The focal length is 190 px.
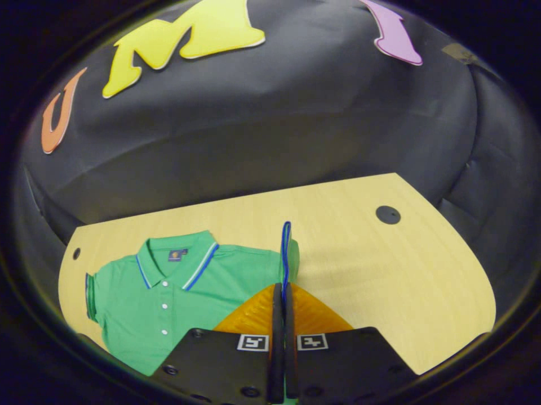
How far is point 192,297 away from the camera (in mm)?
215

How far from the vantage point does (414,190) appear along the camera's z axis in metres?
0.357

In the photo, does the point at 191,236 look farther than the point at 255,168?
No

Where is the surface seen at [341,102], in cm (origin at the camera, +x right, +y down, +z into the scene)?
(13.3, -22.1, 28.1)

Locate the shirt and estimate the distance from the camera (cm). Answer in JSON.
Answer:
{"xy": [162, 297], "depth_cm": 21.1}

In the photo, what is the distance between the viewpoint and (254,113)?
28.7 centimetres

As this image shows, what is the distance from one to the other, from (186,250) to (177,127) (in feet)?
0.849

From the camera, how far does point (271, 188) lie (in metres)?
0.419

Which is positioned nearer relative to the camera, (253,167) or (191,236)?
(191,236)

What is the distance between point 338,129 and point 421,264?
330 millimetres

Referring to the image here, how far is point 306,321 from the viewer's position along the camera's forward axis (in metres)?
0.081

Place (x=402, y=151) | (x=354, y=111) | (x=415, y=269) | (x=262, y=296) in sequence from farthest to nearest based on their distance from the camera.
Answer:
1. (x=402, y=151)
2. (x=354, y=111)
3. (x=415, y=269)
4. (x=262, y=296)

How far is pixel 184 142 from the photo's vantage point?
1.002 ft

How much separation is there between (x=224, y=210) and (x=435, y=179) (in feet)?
2.193

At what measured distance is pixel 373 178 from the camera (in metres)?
0.418

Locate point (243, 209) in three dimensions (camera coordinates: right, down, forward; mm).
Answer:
(-56, 17, 377)

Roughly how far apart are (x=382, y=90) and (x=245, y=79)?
276mm

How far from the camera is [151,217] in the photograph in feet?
1.267
